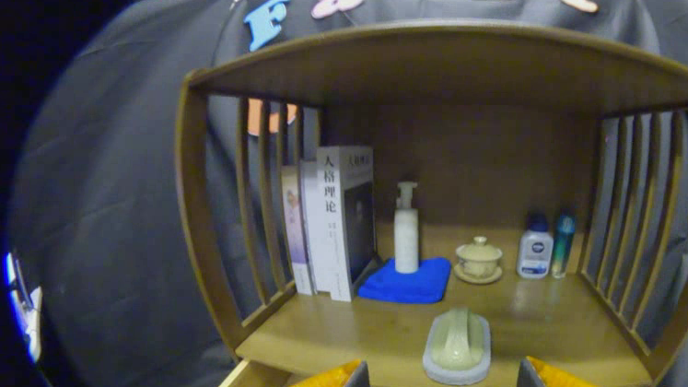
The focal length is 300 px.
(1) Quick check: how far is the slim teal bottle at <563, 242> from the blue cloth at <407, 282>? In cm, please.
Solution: Just about 30.2cm.
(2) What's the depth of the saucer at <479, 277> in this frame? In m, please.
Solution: It's roughly 0.456m from the lens.
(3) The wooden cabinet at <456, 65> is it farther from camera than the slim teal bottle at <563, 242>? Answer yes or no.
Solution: No
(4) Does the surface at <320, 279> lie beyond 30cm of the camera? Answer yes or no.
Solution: Yes
